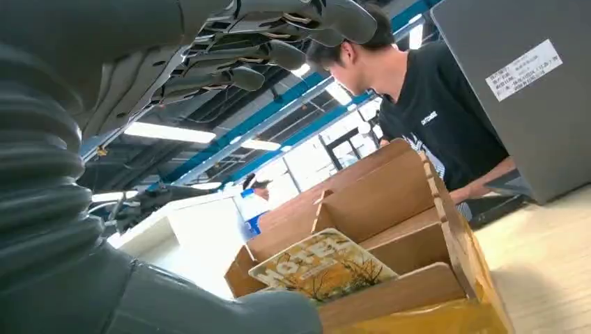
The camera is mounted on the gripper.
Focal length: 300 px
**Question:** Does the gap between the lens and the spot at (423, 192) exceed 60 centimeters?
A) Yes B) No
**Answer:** B) No

